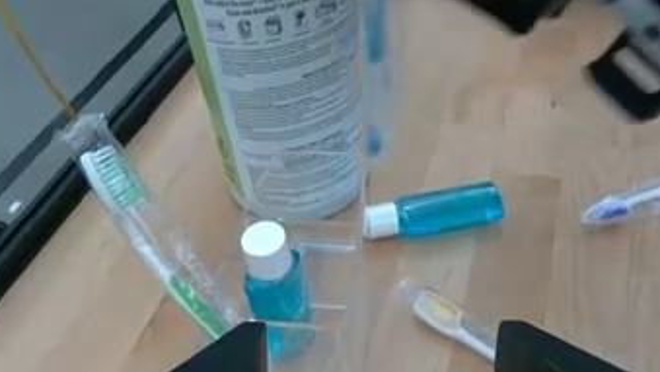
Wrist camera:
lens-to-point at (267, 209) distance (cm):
43.6
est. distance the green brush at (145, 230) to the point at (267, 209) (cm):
17.4
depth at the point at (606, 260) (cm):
38.3
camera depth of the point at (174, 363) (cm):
36.0
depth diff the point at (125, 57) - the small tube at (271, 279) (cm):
199.8
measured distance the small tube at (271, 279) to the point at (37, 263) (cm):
21.6
